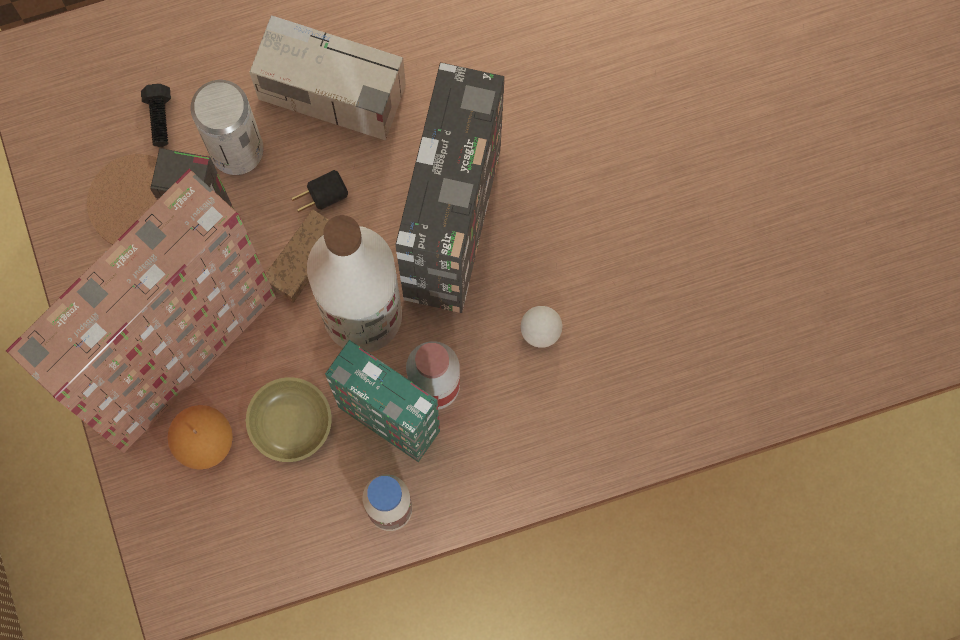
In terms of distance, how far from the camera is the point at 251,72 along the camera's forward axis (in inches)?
68.94

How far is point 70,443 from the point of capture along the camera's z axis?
262.1 cm

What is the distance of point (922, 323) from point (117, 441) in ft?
2.531

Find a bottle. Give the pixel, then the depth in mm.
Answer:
(355, 284), 1564 mm

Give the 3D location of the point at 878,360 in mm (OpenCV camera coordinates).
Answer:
(382, 39, 1776)

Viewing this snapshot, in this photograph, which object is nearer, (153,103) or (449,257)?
(449,257)

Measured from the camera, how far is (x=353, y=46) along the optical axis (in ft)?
5.764

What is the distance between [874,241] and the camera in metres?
1.801

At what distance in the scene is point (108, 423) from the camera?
1634 mm

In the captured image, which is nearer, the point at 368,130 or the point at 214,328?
the point at 214,328

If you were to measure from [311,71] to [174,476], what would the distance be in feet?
1.325

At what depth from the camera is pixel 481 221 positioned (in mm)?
1761

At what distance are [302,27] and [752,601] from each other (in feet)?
3.910

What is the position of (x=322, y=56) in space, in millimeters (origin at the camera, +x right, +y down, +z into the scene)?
(-149, -250, 1755)

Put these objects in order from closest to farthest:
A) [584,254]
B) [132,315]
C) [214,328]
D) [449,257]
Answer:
[132,315] < [449,257] < [214,328] < [584,254]

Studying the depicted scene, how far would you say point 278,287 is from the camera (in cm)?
176.3

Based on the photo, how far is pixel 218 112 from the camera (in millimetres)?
1685

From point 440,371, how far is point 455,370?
35mm

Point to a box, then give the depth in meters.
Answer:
(295, 258), 1.770 meters
